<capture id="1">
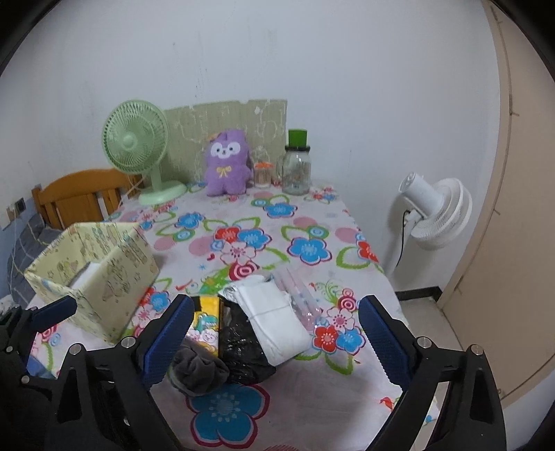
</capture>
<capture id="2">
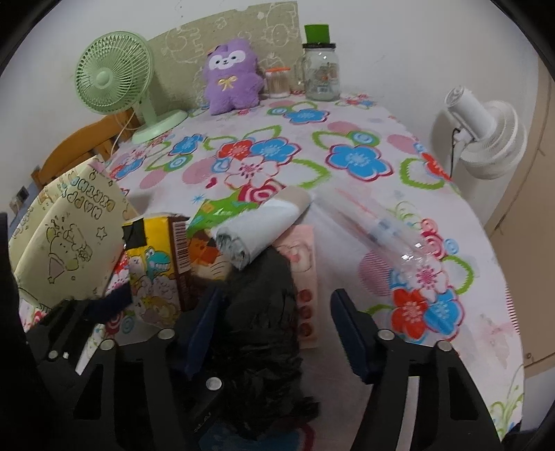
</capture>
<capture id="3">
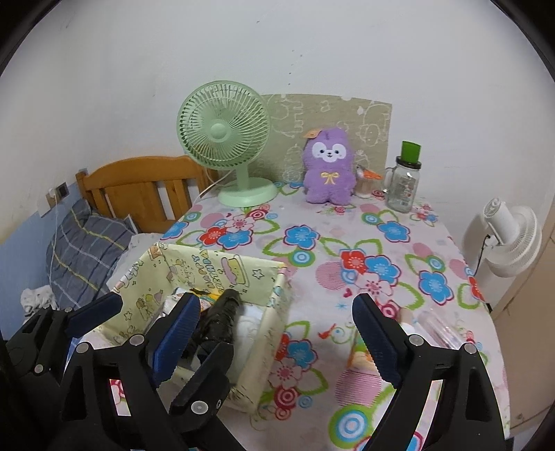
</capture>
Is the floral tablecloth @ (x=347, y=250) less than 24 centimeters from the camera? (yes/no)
No
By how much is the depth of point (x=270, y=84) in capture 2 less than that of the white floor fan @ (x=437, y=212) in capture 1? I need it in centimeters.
14.6 centimeters
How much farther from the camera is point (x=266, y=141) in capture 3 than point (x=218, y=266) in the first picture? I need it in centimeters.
10.1 centimeters
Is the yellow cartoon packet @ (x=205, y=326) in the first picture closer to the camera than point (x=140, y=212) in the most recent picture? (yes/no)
Yes
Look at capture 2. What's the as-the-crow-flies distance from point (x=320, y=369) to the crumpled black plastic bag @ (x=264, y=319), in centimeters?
5.0 centimeters
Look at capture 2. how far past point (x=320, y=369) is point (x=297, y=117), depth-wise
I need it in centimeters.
22.9 centimeters
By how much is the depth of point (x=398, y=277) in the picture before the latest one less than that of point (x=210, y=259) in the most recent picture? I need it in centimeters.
12.4 centimeters
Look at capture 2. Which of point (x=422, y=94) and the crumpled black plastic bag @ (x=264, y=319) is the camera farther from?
Point (x=422, y=94)
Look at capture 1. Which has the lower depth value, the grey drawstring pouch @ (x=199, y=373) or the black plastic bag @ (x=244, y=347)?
The grey drawstring pouch
